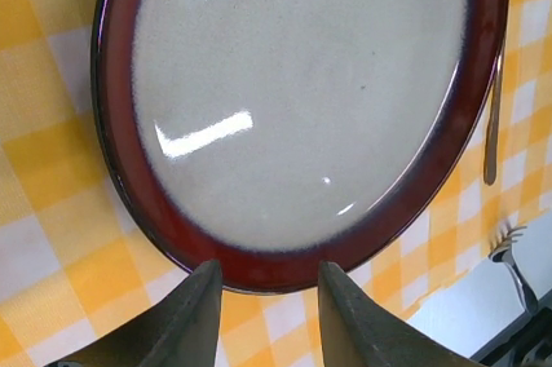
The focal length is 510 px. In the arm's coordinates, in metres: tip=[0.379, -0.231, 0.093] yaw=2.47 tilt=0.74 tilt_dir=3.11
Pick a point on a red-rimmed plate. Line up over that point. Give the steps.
Red-rimmed plate: pixel (294, 49)
Going straight down, the gripper lands at: (174, 199)
Gap right in the image ≈ 0.055 m
Gap up in the image ≈ 0.050 m
Image right, in the arm's axes = (cos(yaw), sin(yaw)) = (cos(2.47), sin(2.47)) = (-0.783, 0.622)
Image up, in the arm's axes = (-sin(yaw), cos(yaw)) = (-0.622, -0.783)
Move = gap right × image right + gap up × image up = 0.055 × (-0.783, 0.622) + 0.050 × (-0.622, -0.783) = (-0.074, -0.005) m
Goal = tip + move = (0.379, -0.231) + (-0.074, -0.005) = (0.305, -0.236) m
Length of the move = √((-0.074)² + (-0.005)²) = 0.074 m
Already lined up (within 0.02 m)? 0.074 ≥ 0.02, so no
